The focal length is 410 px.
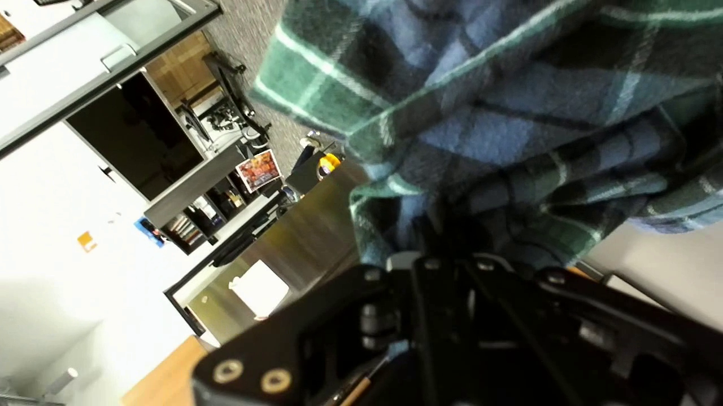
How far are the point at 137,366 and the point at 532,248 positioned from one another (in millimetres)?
5549

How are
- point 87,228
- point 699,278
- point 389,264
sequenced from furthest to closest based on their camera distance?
point 87,228 → point 699,278 → point 389,264

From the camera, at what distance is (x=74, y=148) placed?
405.4cm

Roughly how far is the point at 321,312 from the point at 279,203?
6581mm

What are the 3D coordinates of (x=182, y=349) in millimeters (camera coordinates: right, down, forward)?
(-960, 783, 2214)

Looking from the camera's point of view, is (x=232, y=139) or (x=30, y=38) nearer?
(x=30, y=38)

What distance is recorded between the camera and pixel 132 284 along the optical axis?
5.183m

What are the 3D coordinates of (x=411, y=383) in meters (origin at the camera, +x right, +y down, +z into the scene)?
(0.010, 0.036, 0.083)

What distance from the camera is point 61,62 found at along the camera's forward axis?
342.1cm

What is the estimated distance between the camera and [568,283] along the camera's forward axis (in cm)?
11.6

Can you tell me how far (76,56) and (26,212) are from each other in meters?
1.661

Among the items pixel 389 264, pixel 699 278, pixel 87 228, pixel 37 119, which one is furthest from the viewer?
pixel 87 228

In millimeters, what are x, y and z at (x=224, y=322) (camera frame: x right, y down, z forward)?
(-705, 613, 2118)

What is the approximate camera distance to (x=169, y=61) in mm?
4047

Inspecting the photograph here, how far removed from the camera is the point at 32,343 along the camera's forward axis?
460.6 centimetres

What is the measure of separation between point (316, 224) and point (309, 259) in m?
0.229

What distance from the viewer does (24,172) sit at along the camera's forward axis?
3814 millimetres

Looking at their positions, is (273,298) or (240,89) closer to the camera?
(273,298)

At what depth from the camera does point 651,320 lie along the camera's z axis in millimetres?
102

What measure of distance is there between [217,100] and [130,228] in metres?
1.826

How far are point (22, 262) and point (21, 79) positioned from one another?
193.7 cm

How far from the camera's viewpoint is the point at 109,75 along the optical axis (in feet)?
11.541
